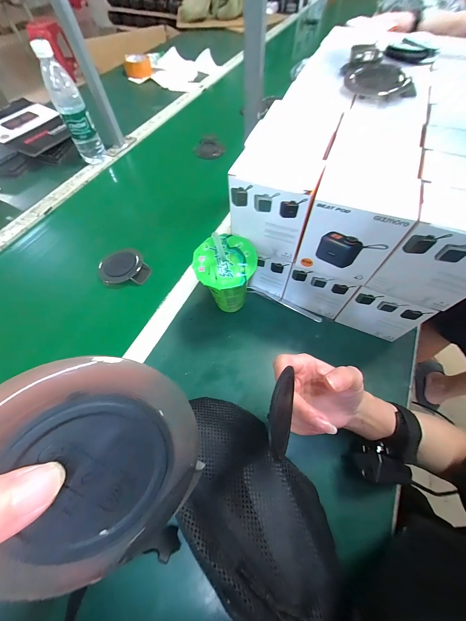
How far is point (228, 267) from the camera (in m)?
0.321
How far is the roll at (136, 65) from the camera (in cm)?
94.6
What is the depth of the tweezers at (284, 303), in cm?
43.5
